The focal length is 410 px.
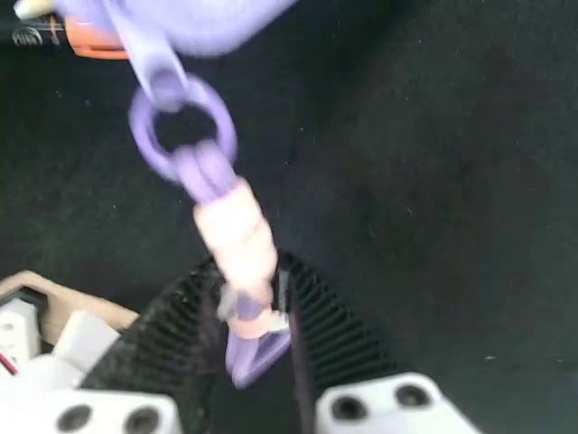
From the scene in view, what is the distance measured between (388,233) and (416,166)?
0.043m

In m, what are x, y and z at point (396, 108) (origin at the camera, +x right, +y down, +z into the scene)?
(0.063, -0.057, 0.230)

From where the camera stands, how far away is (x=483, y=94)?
240 millimetres

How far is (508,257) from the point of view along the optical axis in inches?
10.82

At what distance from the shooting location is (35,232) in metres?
0.203

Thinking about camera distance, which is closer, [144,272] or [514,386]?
[144,272]

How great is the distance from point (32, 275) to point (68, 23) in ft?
0.402

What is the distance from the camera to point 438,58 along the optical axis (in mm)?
228

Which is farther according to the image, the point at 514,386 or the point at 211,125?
the point at 514,386

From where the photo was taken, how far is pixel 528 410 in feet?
1.042

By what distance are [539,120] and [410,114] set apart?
0.088 m

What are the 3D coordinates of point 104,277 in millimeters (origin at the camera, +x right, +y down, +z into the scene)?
(-94, 34, 215)

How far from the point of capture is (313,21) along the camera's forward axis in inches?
8.17

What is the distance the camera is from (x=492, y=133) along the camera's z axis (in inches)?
9.76

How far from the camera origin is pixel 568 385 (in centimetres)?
32.2

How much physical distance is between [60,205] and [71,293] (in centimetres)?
4.7

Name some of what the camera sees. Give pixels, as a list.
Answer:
- pull strap (235, 235)
- purple ring (181, 131)
